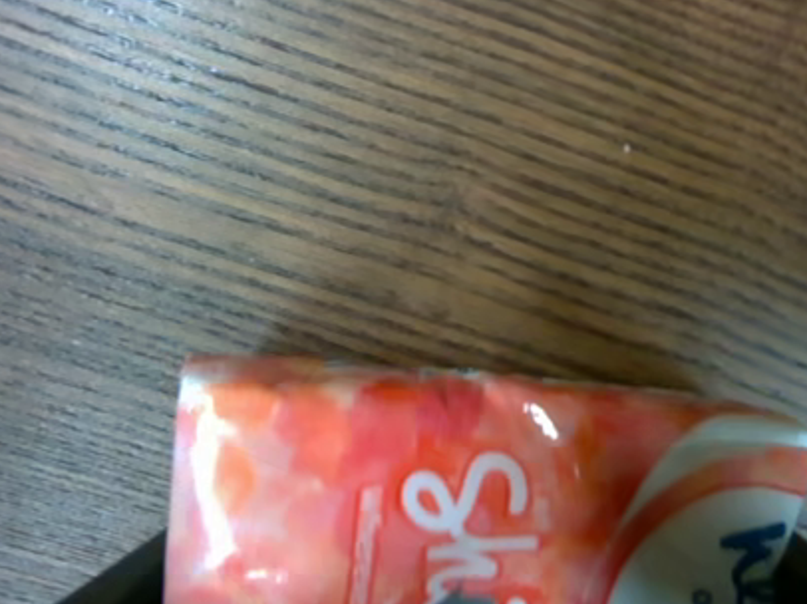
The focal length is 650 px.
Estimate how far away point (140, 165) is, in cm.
9.1
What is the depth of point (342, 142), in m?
0.091
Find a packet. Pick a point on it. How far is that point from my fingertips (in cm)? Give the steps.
Where the fingertips would meet: pixel (473, 526), depth ~ 9.5 cm
Packet: pixel (424, 511), depth ~ 6.8 cm
Ahead = object depth - fingertip depth = 6.8 - 9.5 = -2.7 cm
Right of the fingertips ~ -0.5 cm
Down from the fingertips ~ -1.1 cm
Straight-line distance = sqrt(ahead**2 + right**2 + down**2) = sqrt((-2.7)**2 + (-0.5)**2 + (-1.1)**2) = 3.0 cm
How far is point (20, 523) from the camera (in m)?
0.099
